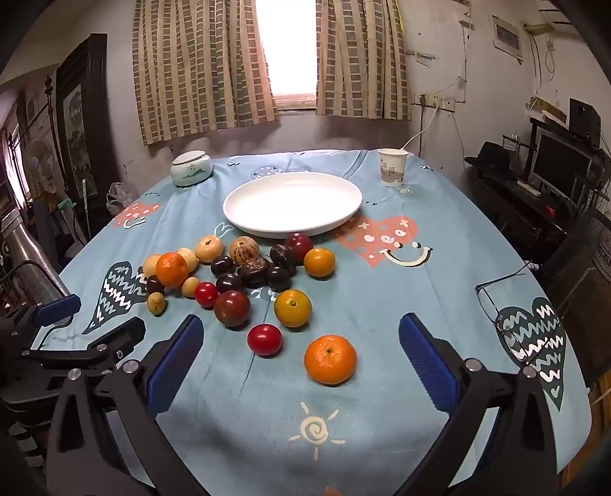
The small glossy red tomato-like fruit is approximately 34 mm in width.
Of the small glossy red tomato-like fruit and the white paper cup, the one with the larger depth is the white paper cup.
